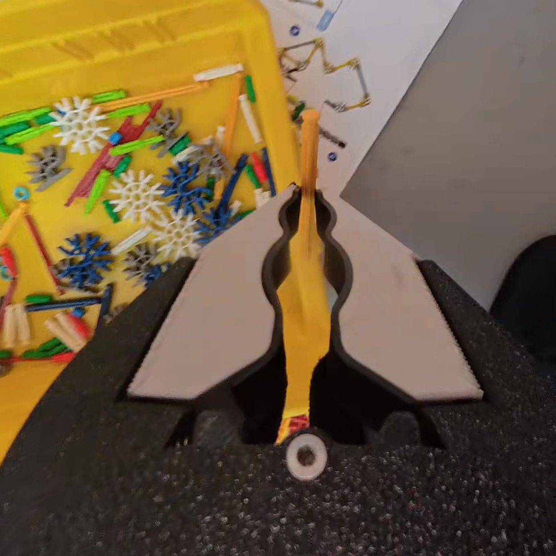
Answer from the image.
Q1. Guess how far point (53, 223) is from the lens.
A1. 278 mm.

Q2. Guess how far point (406, 408) is from the lens.
A2. 65 mm.

Q3. Guess how far point (203, 519) is from the lens.
A3. 52 mm.

Q4. Guess how far point (284, 66) is from the lens.
A4. 233 mm.

Q5. Guess how far point (344, 389) is from the lens.
A5. 76 mm.

Q6. Guess how far point (549, 349) is from the lens.
A6. 261 mm.

Q7. What depth does the camera see point (247, 63) at?
A7. 228 mm.

Q8. Find the distance between point (406, 408) and point (203, 519).
A8. 36 mm.

